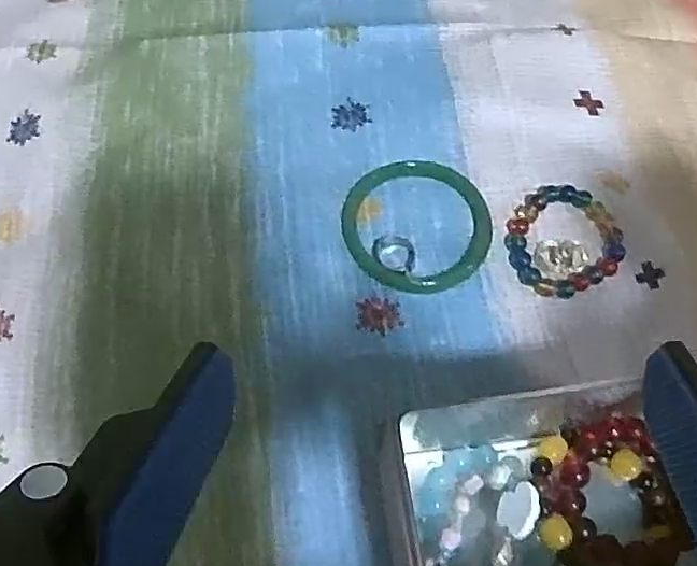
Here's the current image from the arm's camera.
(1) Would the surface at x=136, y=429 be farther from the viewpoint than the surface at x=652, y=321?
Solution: no
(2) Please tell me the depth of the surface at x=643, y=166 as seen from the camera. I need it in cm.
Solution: 34.9
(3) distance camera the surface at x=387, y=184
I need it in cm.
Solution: 33.7
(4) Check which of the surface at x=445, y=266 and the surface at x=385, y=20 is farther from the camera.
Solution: surface at x=385, y=20
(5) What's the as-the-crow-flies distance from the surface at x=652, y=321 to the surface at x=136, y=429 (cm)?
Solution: 28.1
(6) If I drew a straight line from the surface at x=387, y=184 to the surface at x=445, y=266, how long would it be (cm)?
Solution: 5.3
